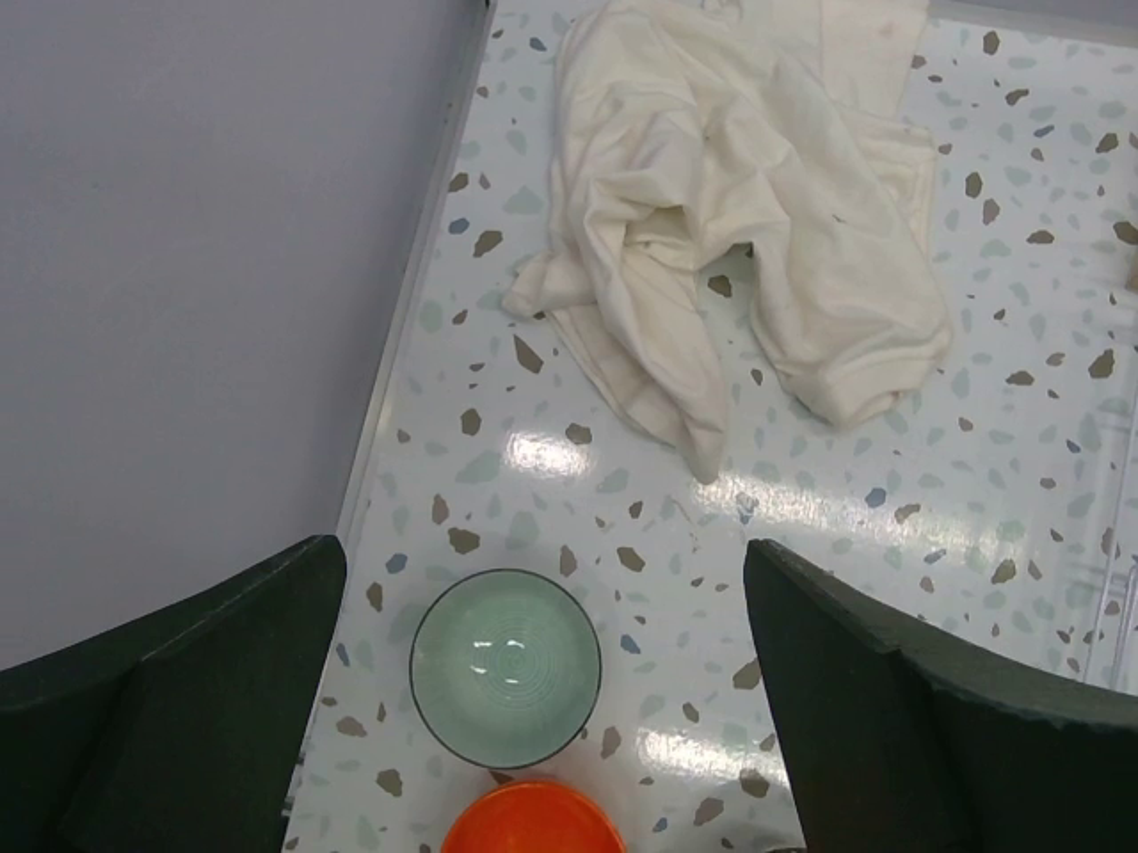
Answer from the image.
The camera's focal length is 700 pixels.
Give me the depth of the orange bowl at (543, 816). Estimated at 41.7 centimeters.
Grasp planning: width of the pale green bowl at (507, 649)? About 11.1 centimeters across.
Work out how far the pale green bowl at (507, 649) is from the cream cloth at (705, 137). About 37.8 centimeters apart.
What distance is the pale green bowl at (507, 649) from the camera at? The camera is 44.9 centimeters from the pale green bowl at (507, 649).
